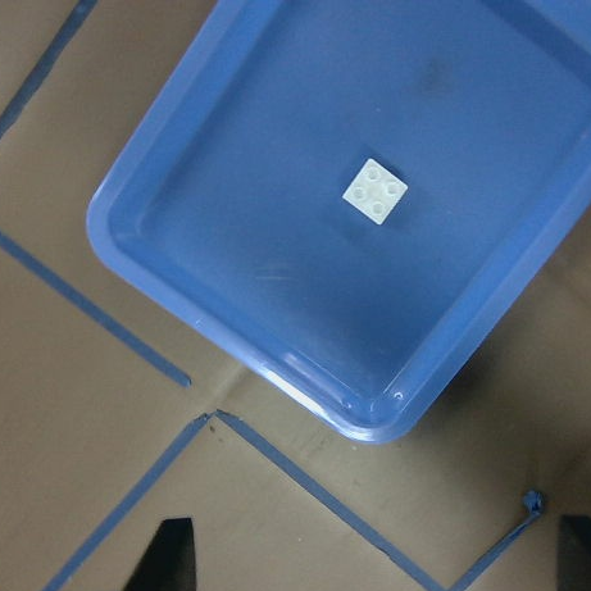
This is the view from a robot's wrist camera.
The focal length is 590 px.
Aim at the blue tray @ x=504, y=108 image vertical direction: up
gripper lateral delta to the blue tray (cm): right 10.4
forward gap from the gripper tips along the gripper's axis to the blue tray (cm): 27.0
